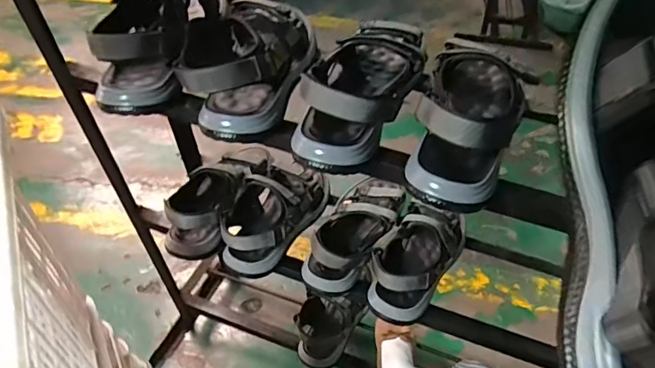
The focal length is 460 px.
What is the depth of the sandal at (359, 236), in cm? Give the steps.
Opposite edges: (385, 180), (317, 292)
True size ≈ 22.0 cm
Size in pixels = √((385 - 317)² + (292 - 180)²) = 131 px
Depth = focal length × true size / size in pixels = 460 × 22.0 / 131 = 77.3 cm
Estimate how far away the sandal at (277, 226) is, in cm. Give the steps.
Opposite edges: (318, 172), (231, 270)
True size ≈ 22.6 cm
Size in pixels = √((318 - 231)² + (270 - 172)²) = 131 px
Depth = focal length × true size / size in pixels = 460 × 22.6 / 131 = 79.4 cm
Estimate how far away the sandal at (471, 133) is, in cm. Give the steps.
Opposite edges: (493, 48), (431, 202)
True size ≈ 18.0 cm
Size in pixels = √((493 - 431)² + (202 - 48)²) = 166 px
Depth = focal length × true size / size in pixels = 460 × 18.0 / 166 = 49.9 cm
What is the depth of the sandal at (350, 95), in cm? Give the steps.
Opposite edges: (403, 23), (303, 163)
True size ≈ 20.0 cm
Size in pixels = √((403 - 303)² + (163 - 23)²) = 172 px
Depth = focal length × true size / size in pixels = 460 × 20.0 / 172 = 53.5 cm
